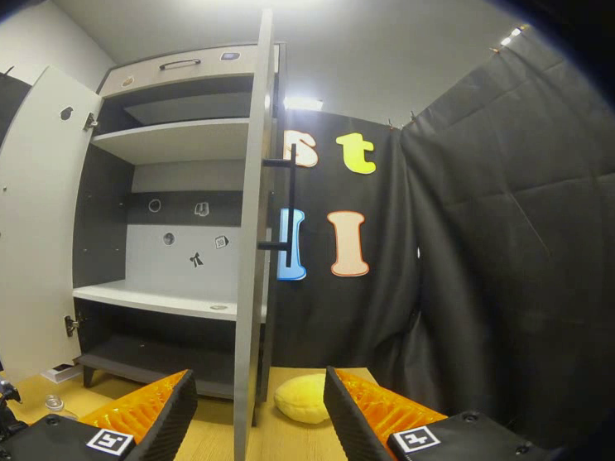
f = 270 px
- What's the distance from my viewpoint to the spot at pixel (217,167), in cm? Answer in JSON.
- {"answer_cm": 82.0}
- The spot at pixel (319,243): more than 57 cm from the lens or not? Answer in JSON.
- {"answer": true}
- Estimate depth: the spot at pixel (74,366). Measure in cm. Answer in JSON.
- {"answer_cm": 48.2}
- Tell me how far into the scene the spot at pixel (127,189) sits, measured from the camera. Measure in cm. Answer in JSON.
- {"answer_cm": 76.5}
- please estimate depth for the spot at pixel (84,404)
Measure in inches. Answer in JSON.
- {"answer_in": 14.1}
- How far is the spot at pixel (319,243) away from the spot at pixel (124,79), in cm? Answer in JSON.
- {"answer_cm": 96.9}
